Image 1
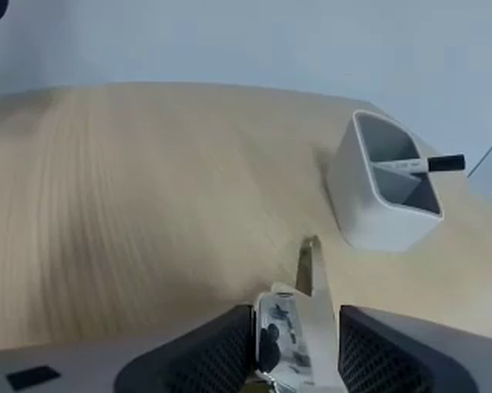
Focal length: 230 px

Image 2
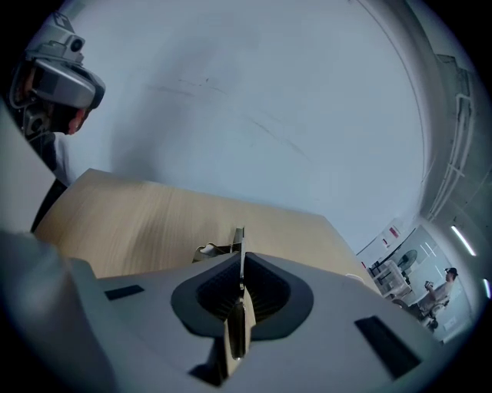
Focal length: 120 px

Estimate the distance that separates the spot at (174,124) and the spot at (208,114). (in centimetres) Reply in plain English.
Looks like 14.6 centimeters.
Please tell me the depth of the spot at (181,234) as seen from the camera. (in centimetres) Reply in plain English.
It's 17.8 centimeters away.
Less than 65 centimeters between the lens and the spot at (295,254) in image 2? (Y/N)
Y.
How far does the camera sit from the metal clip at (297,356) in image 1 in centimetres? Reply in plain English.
9.4 centimeters from the camera.
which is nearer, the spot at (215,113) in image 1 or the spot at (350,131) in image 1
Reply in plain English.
That would be the spot at (350,131) in image 1.
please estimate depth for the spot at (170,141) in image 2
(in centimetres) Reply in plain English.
Close to 40.7 centimeters.
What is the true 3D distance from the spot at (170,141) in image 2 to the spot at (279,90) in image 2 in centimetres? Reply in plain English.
I'd say 47.4 centimeters.
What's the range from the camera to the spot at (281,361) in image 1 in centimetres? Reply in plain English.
That's 10.2 centimeters.
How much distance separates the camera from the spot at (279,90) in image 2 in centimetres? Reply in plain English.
Roughly 33.7 centimeters from the viewpoint.
